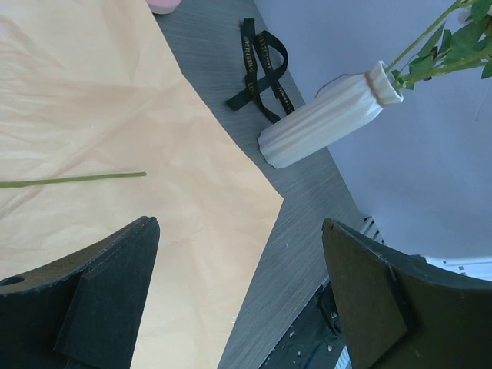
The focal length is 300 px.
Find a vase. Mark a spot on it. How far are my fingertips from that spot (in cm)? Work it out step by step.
Where the fingertips would meet: at (239, 223), depth ~ 14.9 cm
Vase: at (350, 104), depth ~ 44.8 cm
Forward = object depth - fingertip depth = 44.8 - 14.9 = 29.9 cm
Right of the fingertips ~ 15.8 cm
Down from the fingertips ~ -14.0 cm
Distance = sqrt(forward**2 + right**2 + down**2) = sqrt(29.9**2 + 15.8**2 + (-14.0)**2) = 36.6 cm
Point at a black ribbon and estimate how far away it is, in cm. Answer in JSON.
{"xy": [258, 44], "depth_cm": 70.2}
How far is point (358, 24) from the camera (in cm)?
72.6
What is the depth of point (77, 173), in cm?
30.5
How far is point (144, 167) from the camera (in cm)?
36.6
